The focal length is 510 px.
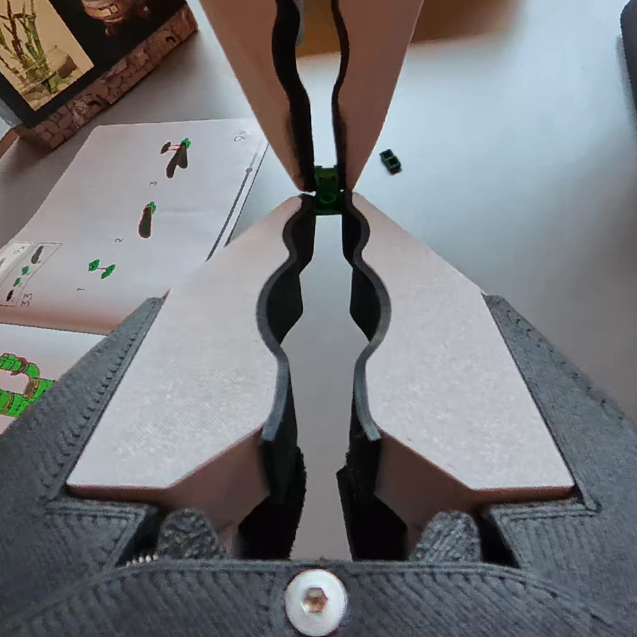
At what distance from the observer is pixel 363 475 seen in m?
0.080

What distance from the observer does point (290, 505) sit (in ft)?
0.769

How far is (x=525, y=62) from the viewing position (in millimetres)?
334

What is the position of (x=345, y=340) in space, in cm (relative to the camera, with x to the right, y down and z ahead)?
(1.4, 0.9, 26.7)

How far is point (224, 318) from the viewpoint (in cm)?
9.2

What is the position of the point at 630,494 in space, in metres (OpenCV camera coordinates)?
(0.039, 0.021, 0.066)

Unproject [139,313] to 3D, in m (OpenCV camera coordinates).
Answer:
(-0.032, -0.002, 0.094)

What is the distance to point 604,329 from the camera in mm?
233

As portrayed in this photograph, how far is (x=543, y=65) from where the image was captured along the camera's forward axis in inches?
12.92

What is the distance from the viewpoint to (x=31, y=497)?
0.224ft

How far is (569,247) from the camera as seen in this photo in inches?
10.14

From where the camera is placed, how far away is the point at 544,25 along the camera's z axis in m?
0.348

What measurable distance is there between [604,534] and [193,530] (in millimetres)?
47
